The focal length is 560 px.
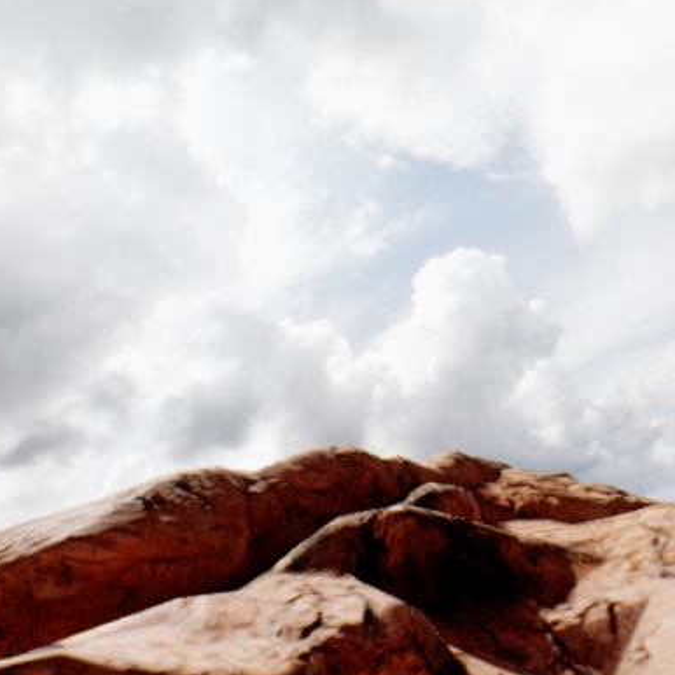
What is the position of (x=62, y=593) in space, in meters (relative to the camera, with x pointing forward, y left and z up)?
(21.77, 9.19, -8.82)

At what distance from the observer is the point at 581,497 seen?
37.3 metres

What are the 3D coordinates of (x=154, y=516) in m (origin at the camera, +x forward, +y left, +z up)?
(23.97, 6.88, -7.08)

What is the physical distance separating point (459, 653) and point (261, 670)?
6138mm

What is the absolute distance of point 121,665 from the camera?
13.1 metres

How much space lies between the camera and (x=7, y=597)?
2165 centimetres

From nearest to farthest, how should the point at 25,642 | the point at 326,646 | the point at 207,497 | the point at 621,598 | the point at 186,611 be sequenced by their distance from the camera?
1. the point at 326,646
2. the point at 186,611
3. the point at 621,598
4. the point at 25,642
5. the point at 207,497

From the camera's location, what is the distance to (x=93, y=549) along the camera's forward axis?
22.1 meters

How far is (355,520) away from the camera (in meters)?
22.7

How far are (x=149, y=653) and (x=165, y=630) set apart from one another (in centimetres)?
287

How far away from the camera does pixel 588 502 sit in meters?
36.6

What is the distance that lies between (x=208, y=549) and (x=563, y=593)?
13.9 m

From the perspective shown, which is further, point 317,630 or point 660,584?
point 660,584

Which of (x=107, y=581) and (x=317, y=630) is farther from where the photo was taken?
(x=107, y=581)

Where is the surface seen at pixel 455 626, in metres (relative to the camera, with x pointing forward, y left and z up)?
(19.38, -4.05, -9.55)

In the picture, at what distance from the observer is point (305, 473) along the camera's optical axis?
28.4m

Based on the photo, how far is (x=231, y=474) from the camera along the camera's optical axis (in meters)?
28.6

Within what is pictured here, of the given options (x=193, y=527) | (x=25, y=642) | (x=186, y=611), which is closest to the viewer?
(x=186, y=611)

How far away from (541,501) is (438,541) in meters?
15.6

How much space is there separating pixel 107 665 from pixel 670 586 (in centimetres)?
1775

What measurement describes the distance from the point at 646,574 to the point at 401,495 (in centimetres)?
1177

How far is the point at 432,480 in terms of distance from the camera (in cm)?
3346

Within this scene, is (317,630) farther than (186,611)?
No
